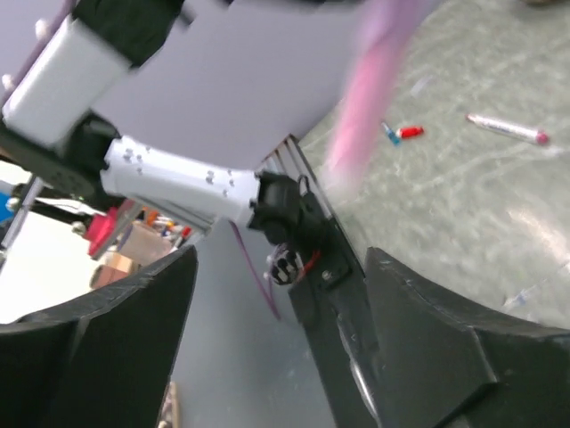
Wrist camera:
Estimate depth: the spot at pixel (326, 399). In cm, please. ~43.9 cm
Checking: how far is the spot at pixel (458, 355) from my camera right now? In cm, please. ~6.3 cm
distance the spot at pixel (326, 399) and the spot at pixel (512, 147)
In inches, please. ~15.3 in
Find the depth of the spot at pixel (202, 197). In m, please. ~0.465 m
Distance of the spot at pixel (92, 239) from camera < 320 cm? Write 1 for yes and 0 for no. 1
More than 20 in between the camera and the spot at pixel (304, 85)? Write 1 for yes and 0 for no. 1
